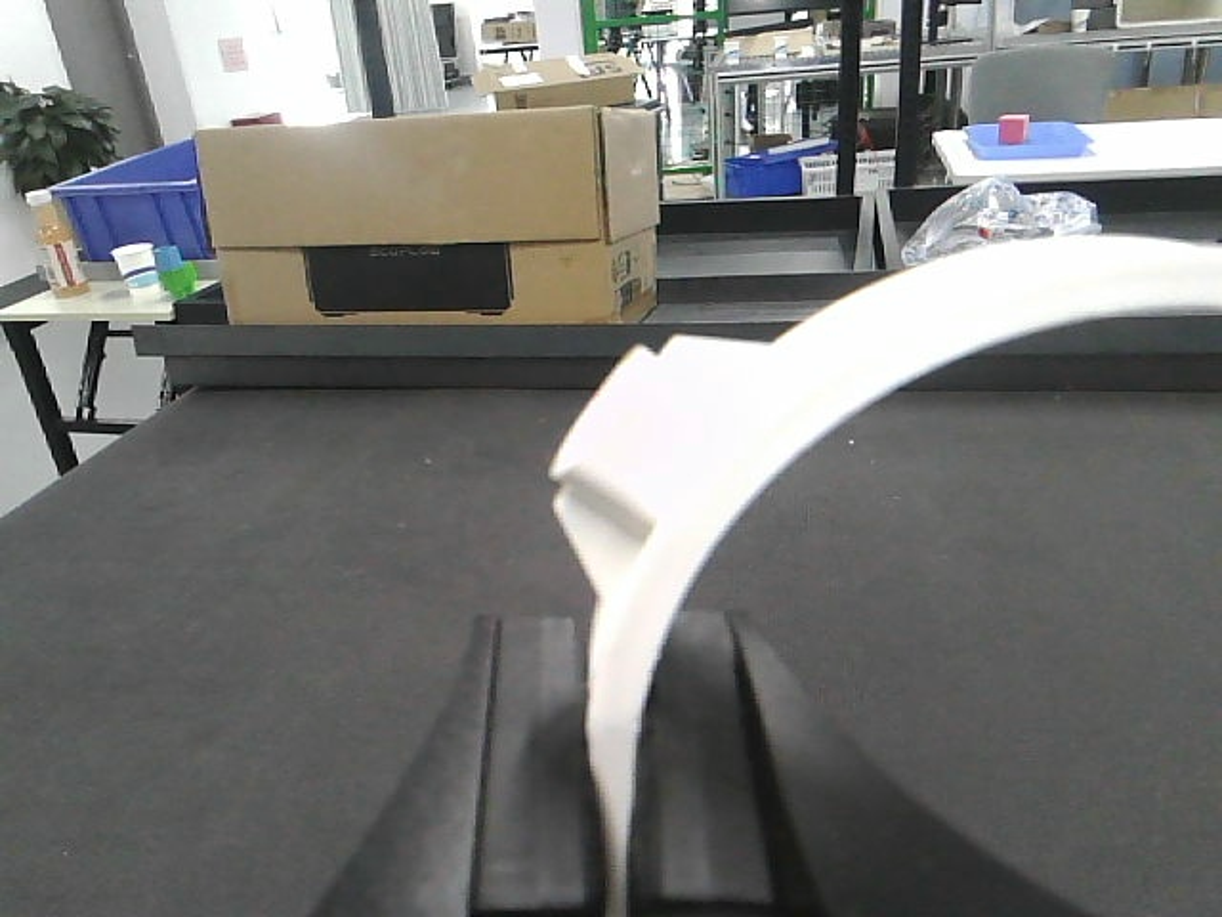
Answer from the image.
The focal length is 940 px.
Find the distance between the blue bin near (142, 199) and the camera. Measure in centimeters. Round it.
174 cm

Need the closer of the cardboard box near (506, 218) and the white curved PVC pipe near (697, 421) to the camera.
the white curved PVC pipe

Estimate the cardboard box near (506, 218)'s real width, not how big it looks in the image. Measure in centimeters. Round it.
22 cm

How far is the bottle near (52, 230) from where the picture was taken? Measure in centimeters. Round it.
170 cm

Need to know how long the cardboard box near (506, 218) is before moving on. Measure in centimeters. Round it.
51 cm

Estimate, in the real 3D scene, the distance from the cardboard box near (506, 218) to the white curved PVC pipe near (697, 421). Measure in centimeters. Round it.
93 cm

